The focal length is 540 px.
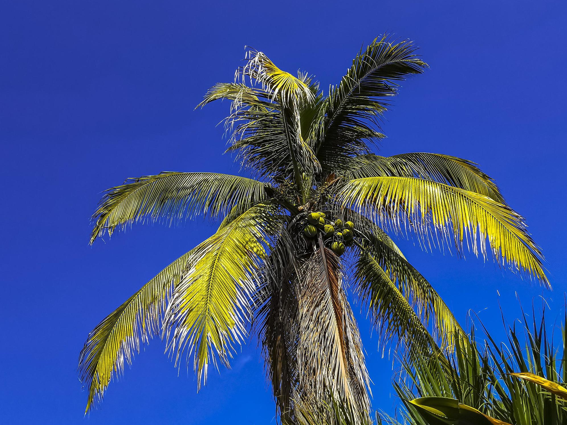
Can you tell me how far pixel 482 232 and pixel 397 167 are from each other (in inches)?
94.7

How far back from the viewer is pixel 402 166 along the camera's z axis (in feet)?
26.6

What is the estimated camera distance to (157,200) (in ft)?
26.4

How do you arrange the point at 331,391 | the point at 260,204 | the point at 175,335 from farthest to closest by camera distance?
the point at 260,204 > the point at 175,335 > the point at 331,391

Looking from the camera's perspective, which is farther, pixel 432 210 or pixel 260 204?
pixel 260 204

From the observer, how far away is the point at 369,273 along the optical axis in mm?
7770

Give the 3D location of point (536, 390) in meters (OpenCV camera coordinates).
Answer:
(1.15, 0.81, 2.34)

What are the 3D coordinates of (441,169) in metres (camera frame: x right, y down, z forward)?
(2.44, -0.66, 8.06)

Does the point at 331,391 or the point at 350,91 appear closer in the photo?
the point at 331,391

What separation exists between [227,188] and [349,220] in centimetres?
190

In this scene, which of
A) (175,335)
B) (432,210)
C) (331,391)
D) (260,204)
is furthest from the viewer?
(260,204)

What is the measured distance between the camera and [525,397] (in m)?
2.40

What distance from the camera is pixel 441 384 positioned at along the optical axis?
273 cm

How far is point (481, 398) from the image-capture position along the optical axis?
8.46 feet

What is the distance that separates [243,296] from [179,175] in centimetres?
291

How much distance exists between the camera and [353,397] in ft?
18.1

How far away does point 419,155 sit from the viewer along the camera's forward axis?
811 cm

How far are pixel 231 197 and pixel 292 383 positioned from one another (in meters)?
2.96

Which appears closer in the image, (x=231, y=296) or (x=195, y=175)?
(x=231, y=296)

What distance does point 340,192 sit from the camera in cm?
705

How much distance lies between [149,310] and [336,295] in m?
2.44

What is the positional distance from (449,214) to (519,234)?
83 centimetres

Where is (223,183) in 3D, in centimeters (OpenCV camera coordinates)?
(-89, -44, 812)
